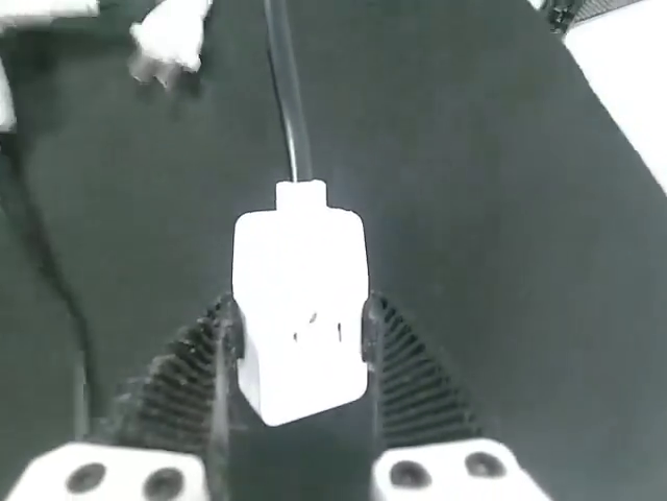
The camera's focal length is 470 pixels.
From this photo, how wide is the white outlet socket? (in inches) Return JSON.
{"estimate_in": 1.4}
How long is the white outlet socket from one end to the other? (in inches) Return JSON.
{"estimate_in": 2.5}
